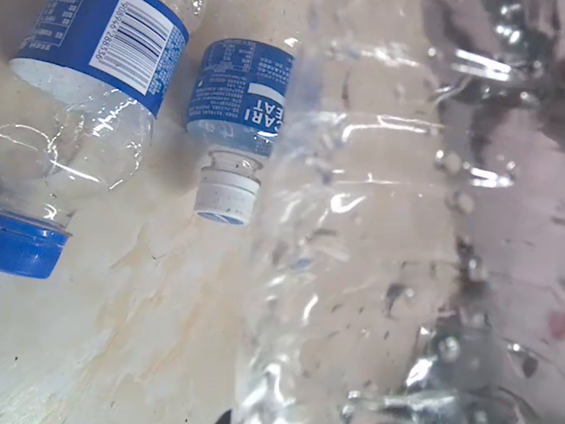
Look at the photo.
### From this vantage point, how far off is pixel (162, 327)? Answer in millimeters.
328 mm

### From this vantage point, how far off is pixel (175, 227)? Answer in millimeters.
328 mm

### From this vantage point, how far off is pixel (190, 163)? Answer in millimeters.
333 mm

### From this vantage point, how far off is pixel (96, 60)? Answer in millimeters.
225 mm

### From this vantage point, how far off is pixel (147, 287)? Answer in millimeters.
318 mm

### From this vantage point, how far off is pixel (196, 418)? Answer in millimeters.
351 mm

